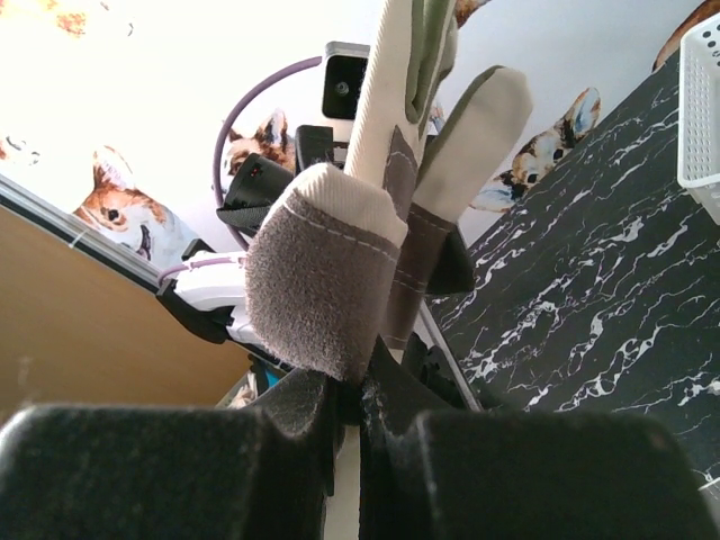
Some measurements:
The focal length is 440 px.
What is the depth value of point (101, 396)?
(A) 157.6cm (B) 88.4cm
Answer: (B) 88.4cm
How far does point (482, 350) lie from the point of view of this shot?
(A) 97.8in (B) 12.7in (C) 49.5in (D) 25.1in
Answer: (D) 25.1in
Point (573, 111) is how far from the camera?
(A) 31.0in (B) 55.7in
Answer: (A) 31.0in
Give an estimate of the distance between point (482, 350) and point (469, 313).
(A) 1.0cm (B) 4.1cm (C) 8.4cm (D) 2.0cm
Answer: (C) 8.4cm
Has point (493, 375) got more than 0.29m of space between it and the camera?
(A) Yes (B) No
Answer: (A) Yes
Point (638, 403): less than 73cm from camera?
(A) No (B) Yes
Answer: (B) Yes
